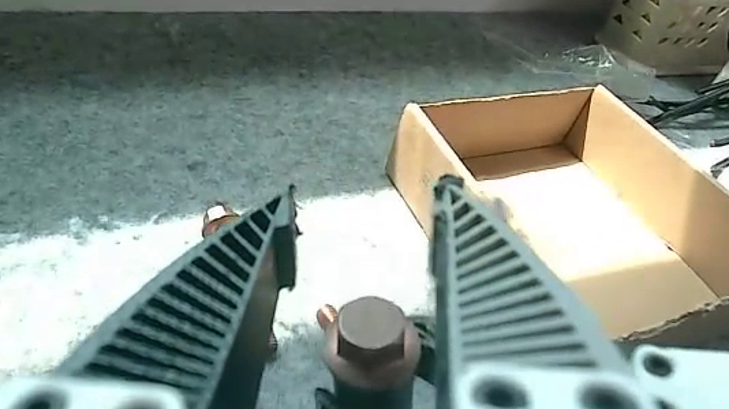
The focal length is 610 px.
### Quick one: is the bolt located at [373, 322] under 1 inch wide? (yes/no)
yes

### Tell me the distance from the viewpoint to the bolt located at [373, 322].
5.1 inches

